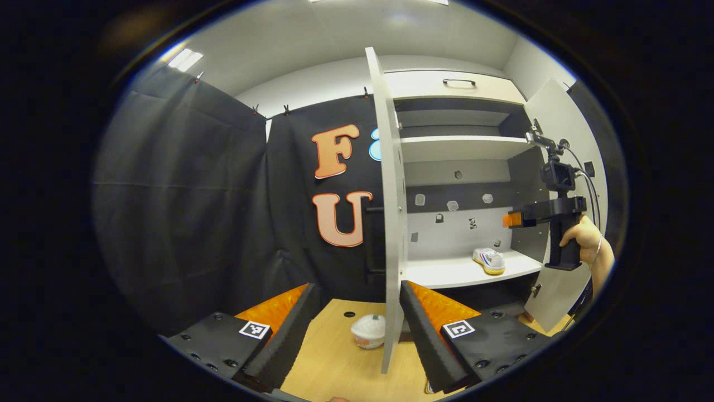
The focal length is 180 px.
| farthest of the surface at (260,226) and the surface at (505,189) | The surface at (260,226) |
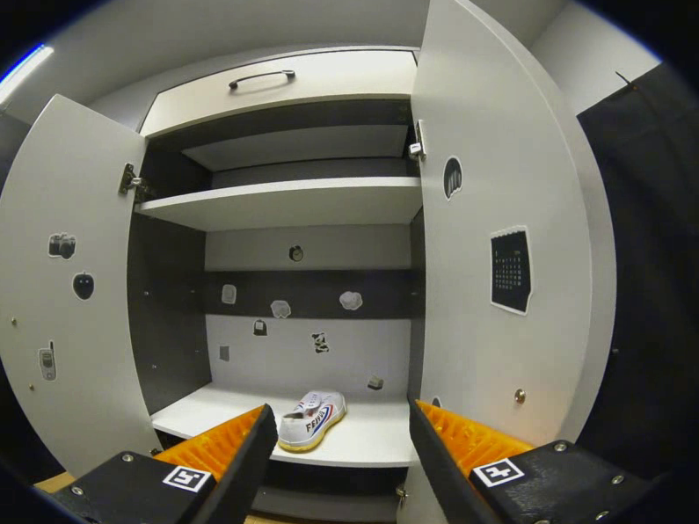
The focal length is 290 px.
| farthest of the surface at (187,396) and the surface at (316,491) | The surface at (187,396) |
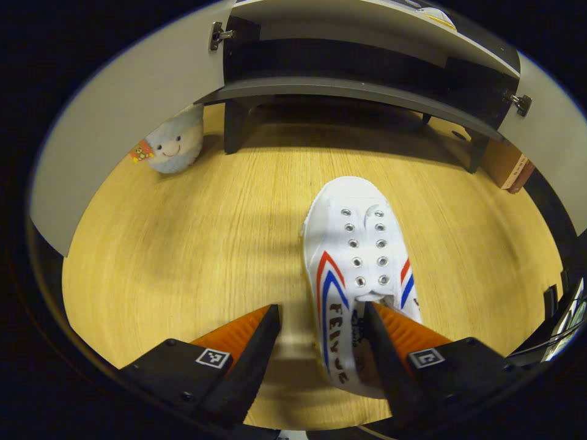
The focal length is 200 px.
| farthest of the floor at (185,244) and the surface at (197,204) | The surface at (197,204) |
